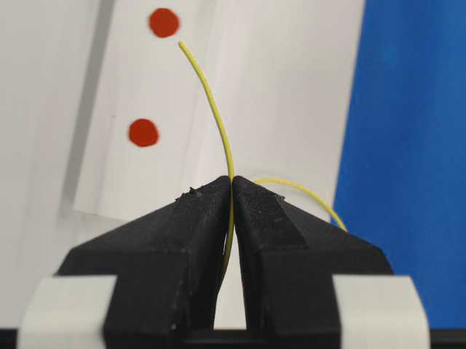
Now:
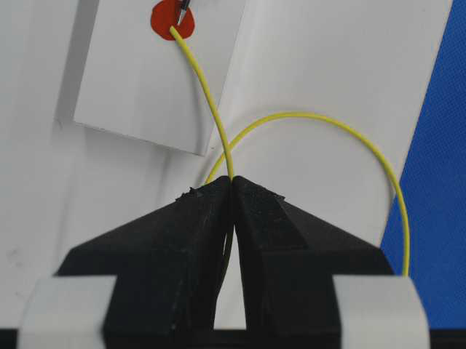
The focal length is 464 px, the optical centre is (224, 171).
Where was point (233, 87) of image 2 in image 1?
[193, 177]
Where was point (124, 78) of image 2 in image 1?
[110, 176]
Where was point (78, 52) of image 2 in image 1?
[76, 159]
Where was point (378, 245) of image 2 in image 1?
hidden
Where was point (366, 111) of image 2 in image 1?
[296, 188]
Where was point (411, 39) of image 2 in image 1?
[324, 133]
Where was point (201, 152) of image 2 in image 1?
hidden
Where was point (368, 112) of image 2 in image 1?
[297, 189]
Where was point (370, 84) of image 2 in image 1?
[297, 168]
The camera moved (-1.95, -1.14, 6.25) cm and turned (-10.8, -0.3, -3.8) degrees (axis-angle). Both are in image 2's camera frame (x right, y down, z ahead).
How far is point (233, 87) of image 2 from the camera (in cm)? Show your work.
Match in image 1: (193, 177)
Lens distortion: small
Corrected for the turn = (193, 177) rotated by (10.8, 0.3, 3.8) degrees = (198, 87)
Shift in x = 198 − 233 = -35 px
Pixels from centre = 198 − 224 = -26 px
Depth = (focal length × move right − pixels from centre × move ahead) / shift = (464 × (-1.95) − (-26) × 6.25) / (-35) = (-904.8 − (-162.5)) / (-35) = -742.3 / (-35) = 21.2 cm
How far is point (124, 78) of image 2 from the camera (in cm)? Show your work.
Match in image 1: (110, 176)
Lens distortion: small
Corrected for the turn = (110, 176) rotated by (10.8, 0.3, 3.8) degrees = (113, 80)
Shift in x = 113 − 124 = -11 px
Pixels from centre = 113 − 224 = -111 px
Depth = (focal length × move right − pixels from centre × move ahead) / shift = (464 × (-1.95) − (-111) × 6.25) / (-11) = (-904.8 − (-693.75)) / (-11) = -211.05 / (-11) = 19.2 cm
